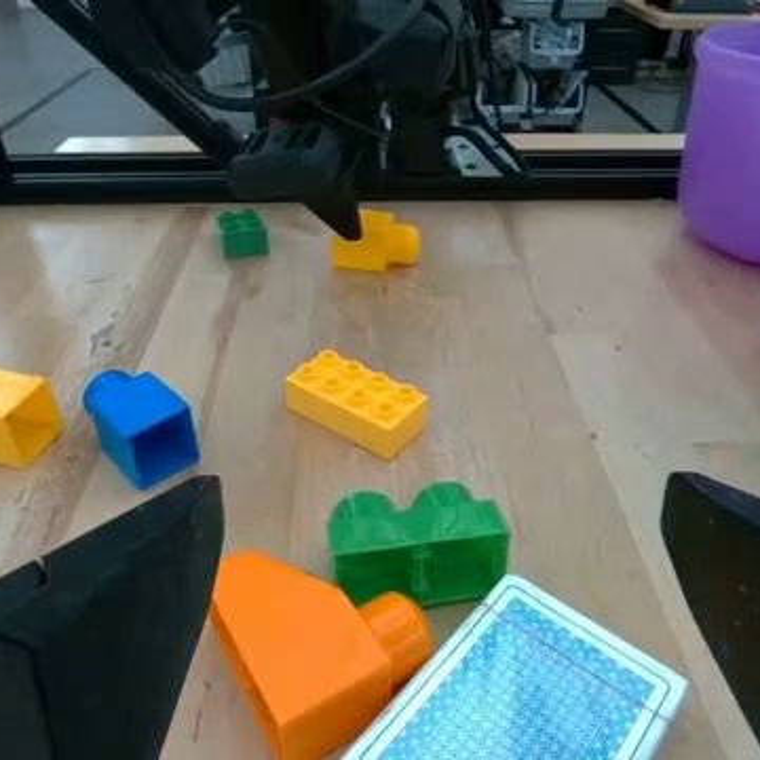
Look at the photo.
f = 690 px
If the flat yellow brick near (355, 397) stays put, which way does the blue brick near (142, 423) go to reach it, right or left?
Answer: right
The blue brick near (142, 423) stays where it is. Does the green brick near (416, 541) need to be moved left or right to reach it?
Answer: left
In which vertical direction within the image would the gripper move away from the green brick near (416, 541)?
Answer: up
In the picture, would the blue brick near (142, 423) be moved right or left to get to the orange brick near (298, 632)?
Answer: right
The orange brick near (298, 632) stays put; to reach it, must the flat yellow brick near (355, 397) move farther from the camera or closer to it?
Answer: closer
To get to the blue brick near (142, 423), does the green brick near (416, 541) need to travel up or down in the frame?
Answer: up
Looking at this image, if the gripper moves 52 millimetres forward, will the fingertips travel beyond the green brick near (416, 541)? True or false?
Answer: False
As the frame is displayed, does the flat yellow brick near (355, 397) sit down or up from the green brick near (416, 541)?
Answer: up
